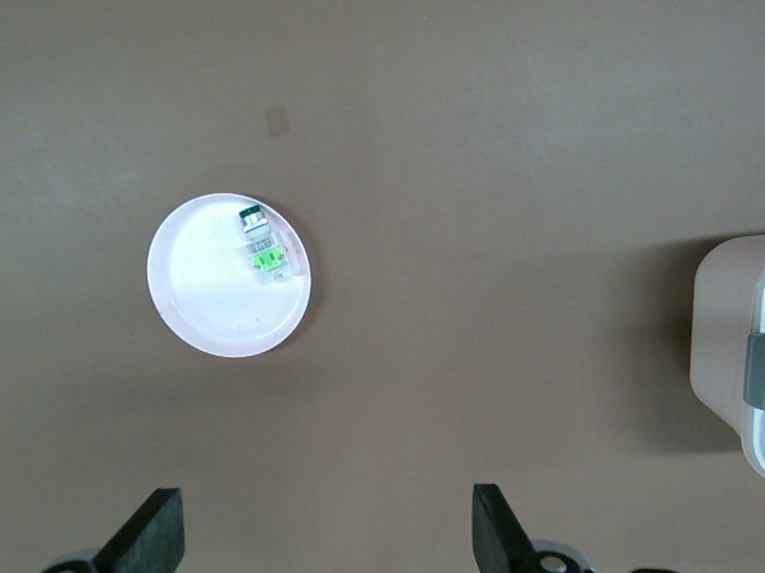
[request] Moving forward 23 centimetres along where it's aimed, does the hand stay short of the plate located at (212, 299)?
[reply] yes
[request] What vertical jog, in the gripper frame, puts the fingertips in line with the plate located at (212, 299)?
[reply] 3.9 centimetres up
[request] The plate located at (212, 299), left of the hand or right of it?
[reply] left
